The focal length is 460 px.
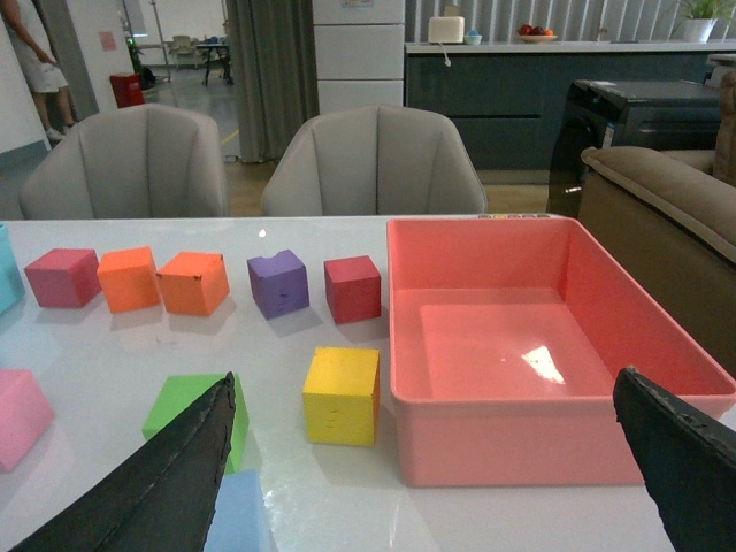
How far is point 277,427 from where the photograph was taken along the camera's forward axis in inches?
16.90

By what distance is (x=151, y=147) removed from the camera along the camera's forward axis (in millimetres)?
1093

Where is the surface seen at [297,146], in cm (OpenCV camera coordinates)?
(-16.2, -30.4, 103.0)

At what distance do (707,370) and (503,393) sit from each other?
174 millimetres

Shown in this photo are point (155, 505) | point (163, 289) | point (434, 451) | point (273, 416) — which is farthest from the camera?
point (163, 289)

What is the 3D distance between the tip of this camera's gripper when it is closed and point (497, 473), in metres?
0.300

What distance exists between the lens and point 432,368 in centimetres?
49.6

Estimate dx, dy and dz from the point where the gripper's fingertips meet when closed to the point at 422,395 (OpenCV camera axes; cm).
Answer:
(4.6, 9.2, 36.2)

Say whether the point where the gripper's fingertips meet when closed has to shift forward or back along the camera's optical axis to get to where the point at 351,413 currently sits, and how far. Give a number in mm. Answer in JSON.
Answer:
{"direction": "forward", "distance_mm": 285}

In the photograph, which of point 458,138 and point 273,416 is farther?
point 458,138

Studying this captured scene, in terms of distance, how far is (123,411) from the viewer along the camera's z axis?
0.449m

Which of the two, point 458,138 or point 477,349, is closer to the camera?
point 477,349

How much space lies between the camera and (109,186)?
1.089 m

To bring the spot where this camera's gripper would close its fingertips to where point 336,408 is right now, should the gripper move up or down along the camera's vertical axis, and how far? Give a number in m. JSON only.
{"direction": "down", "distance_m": 0.085}

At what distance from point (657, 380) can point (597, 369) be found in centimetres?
8.4

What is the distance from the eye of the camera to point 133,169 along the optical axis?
1.098m

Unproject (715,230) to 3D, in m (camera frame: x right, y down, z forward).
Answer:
(0.797, -0.117, 1.043)

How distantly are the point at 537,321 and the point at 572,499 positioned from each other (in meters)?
0.244

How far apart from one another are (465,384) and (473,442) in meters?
0.141

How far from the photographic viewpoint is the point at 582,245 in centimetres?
55.9

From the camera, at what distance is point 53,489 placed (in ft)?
1.228

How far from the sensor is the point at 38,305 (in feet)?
2.037

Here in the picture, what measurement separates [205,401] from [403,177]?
1.028 m

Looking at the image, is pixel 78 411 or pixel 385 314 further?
pixel 385 314

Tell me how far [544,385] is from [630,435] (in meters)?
0.401

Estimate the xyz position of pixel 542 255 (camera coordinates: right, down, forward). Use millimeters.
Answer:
(230, -34, 607)

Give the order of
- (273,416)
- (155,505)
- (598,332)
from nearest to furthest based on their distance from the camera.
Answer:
(155,505) < (273,416) < (598,332)
